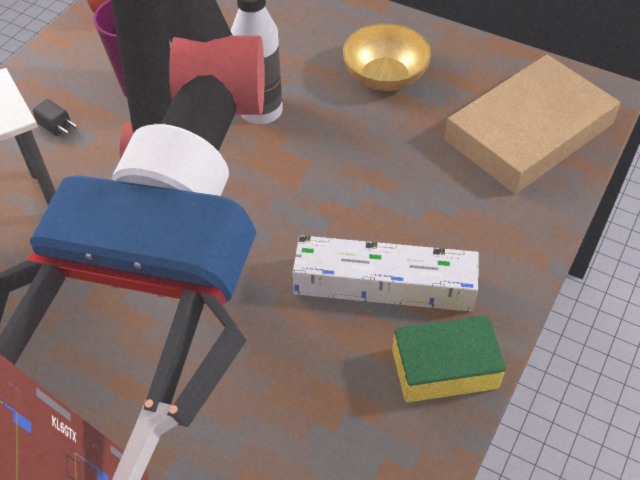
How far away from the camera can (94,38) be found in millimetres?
1076

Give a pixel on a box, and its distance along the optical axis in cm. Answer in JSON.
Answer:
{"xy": [531, 122], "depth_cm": 92.6}

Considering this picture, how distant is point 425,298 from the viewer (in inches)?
31.79

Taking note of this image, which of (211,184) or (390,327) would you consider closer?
(211,184)

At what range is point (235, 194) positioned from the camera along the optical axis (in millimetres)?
912

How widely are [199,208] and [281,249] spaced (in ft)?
1.221

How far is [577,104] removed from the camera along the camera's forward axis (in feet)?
3.092

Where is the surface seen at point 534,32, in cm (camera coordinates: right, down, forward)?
(35.9, -34.7, 139.5)

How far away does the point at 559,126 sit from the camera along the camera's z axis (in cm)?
92.1

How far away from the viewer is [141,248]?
489 mm

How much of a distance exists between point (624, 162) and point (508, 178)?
69.1 cm

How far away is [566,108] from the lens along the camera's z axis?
3.079 feet

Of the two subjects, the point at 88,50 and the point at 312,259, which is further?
the point at 88,50

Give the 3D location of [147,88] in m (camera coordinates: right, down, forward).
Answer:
(-0.143, -0.126, 0.692)

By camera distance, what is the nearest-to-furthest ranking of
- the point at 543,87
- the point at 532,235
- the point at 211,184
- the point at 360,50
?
the point at 211,184, the point at 532,235, the point at 543,87, the point at 360,50

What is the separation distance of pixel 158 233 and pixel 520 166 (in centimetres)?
50.5

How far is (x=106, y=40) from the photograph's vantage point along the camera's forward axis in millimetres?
925

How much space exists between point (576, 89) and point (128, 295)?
1.806ft
